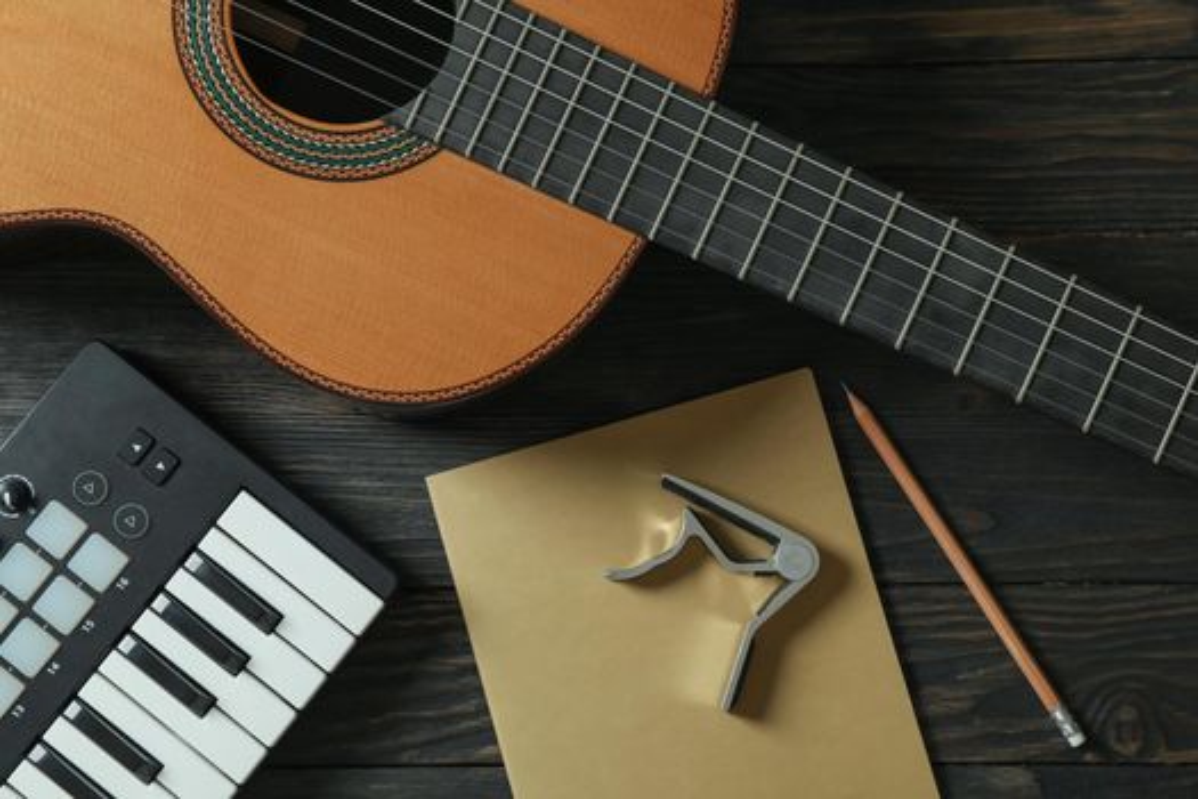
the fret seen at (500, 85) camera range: 89.5 cm
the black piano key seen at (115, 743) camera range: 93.7 cm
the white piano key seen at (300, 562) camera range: 94.9 cm
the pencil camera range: 98.1 cm
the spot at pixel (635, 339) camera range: 99.2 cm
